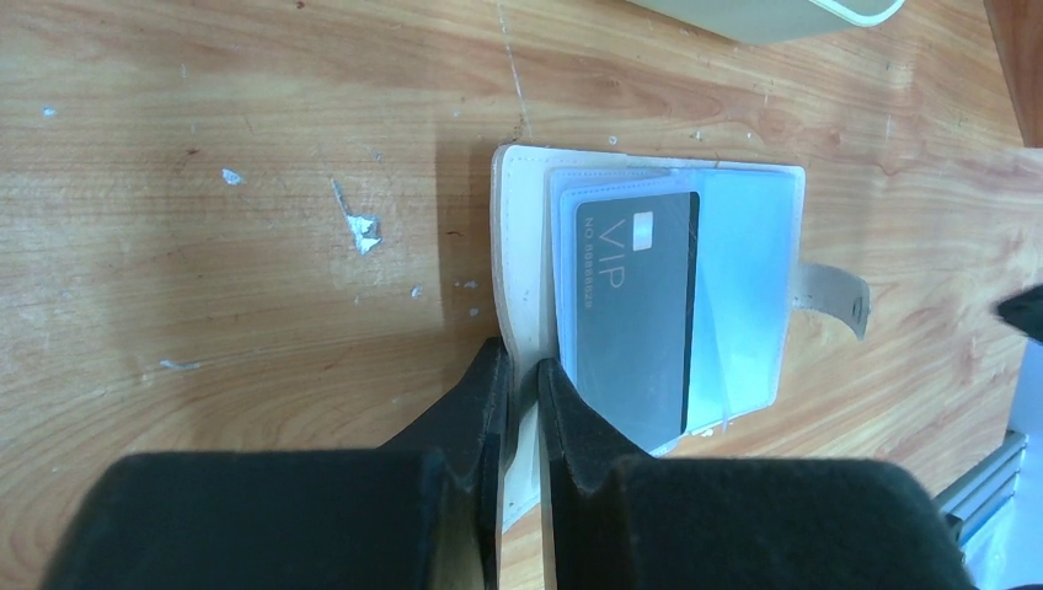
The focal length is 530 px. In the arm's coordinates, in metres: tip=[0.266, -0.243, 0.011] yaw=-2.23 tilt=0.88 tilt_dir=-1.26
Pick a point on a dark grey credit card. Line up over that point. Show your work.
Dark grey credit card: pixel (635, 232)
Going straight down, the gripper lands at: (512, 359)
Error right in the image ≈ 0.035 m
Error up in the image ≈ 0.037 m
Image right, in the arm's axes = (cos(yaw), sin(yaw)) = (cos(-2.23), sin(-2.23)) = (-0.612, -0.790)
Image up, in the arm's axes = (-sin(yaw), cos(yaw)) = (0.790, -0.612)
Move = error right × image right + error up × image up = 0.035 × (-0.612, -0.790) + 0.037 × (0.790, -0.612) = (0.008, -0.050) m
Goal = tip + move = (0.266, -0.243) + (0.008, -0.050) = (0.274, -0.293) m
Length of the move = √(0.008² + (-0.050)²) = 0.051 m
Already lined up (within 0.02 m)? 0.051 ≥ 0.02, so no
